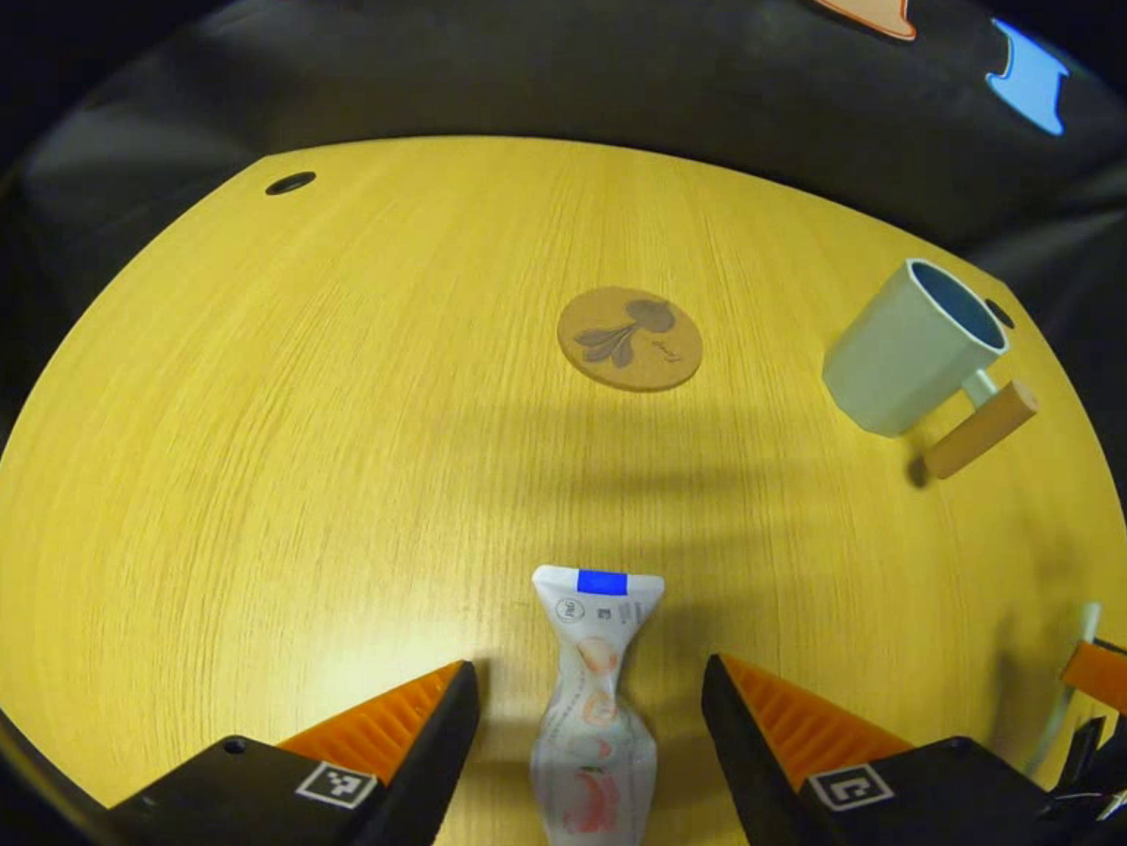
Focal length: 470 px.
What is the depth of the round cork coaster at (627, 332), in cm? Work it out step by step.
Actual size ≈ 8.7 cm
Opposite edges: (560, 319), (700, 359)
Size in the image = √((700 - 560)² + (359 - 319)²) = 146 px
Depth = focal length · actual size / size in the image = 470 · 8.7 / 146 = 28.0 cm
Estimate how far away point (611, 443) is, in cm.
23.4
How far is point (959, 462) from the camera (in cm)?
20.3
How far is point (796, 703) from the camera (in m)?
0.113
